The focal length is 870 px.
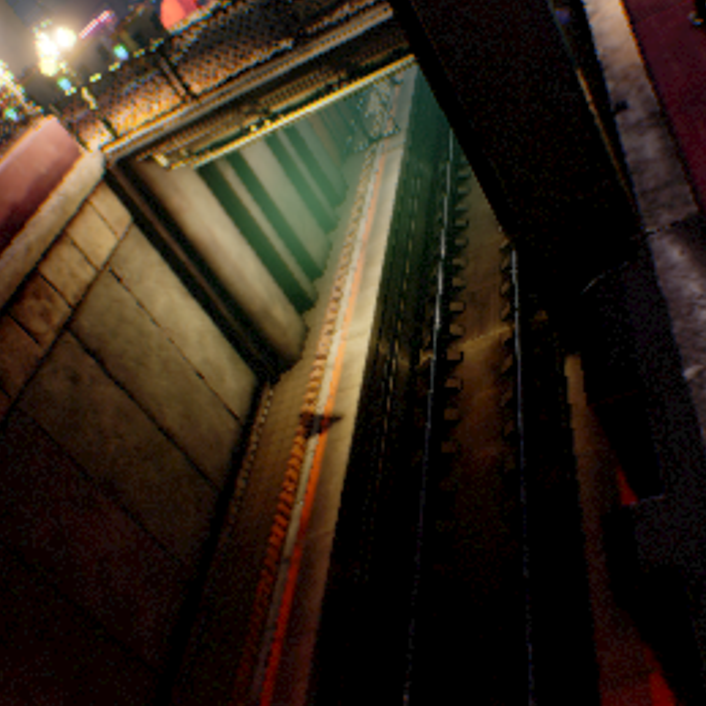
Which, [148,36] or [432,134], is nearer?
[148,36]

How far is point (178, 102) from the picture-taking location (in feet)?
57.6

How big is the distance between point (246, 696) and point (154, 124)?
34.6 feet

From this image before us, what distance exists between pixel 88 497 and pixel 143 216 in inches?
249

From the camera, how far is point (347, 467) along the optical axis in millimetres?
16675

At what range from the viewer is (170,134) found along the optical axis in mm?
17538

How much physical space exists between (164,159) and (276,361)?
5243 mm

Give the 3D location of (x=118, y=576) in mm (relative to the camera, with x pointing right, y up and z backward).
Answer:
(-3691, -3624, -14336)

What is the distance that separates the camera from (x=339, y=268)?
23.4 meters

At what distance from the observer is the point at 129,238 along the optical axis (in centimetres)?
1789

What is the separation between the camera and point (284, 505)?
54.8 feet

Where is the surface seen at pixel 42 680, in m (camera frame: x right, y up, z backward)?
(-4.23, -4.55, -12.39)

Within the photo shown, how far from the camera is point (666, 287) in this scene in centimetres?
529

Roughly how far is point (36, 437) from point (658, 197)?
1075 cm

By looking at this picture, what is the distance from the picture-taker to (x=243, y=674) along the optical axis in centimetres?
1389

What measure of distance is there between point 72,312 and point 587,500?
30.3 feet

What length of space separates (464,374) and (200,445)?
5.82 metres

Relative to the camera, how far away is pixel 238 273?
64.0 feet

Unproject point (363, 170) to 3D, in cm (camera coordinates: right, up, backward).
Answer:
(48, 572, -2793)
